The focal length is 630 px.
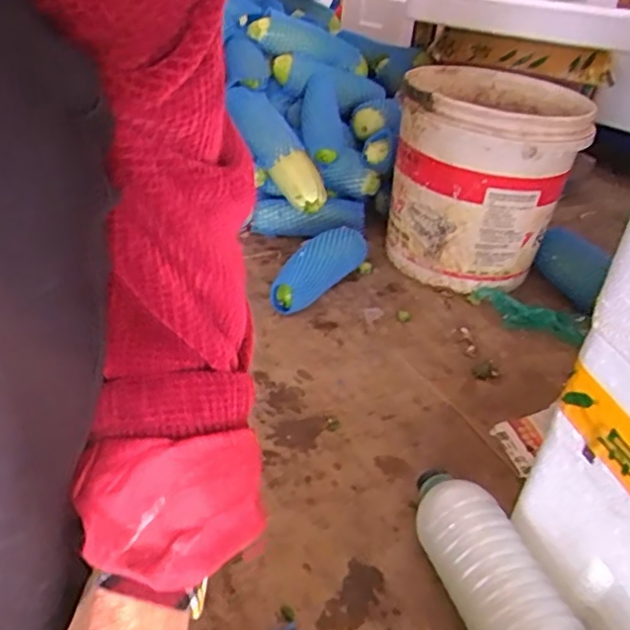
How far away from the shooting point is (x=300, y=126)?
97.1 centimetres

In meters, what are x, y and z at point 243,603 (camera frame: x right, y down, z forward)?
(-0.053, 0.216, 0.470)

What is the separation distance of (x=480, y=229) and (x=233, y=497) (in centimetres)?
62.2

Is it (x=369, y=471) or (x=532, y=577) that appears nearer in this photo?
(x=532, y=577)

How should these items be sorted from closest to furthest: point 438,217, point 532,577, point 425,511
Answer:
point 532,577 → point 425,511 → point 438,217

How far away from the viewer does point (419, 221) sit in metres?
0.859

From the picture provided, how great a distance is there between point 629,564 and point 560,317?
19.08 inches

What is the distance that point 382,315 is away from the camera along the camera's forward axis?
31.96 inches

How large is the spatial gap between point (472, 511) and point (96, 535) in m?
0.309

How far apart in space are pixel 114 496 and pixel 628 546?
32.1 centimetres

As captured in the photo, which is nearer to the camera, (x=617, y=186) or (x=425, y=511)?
(x=425, y=511)

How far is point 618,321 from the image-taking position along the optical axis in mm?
379

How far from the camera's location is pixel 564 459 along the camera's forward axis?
44.9 centimetres

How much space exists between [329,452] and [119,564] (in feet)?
1.162

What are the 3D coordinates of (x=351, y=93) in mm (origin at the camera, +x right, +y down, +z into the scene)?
(60, -371, 1053)

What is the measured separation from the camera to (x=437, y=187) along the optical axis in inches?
32.45

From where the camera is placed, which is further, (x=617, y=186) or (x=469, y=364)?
(x=617, y=186)

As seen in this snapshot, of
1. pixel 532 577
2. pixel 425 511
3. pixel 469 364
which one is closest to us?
pixel 532 577

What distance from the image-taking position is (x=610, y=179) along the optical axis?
117.0 cm

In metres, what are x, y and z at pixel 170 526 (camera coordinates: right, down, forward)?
(-0.064, 0.094, 0.280)

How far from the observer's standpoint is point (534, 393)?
0.722 m

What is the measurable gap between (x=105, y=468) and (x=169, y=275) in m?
0.094

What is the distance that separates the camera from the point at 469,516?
487 mm
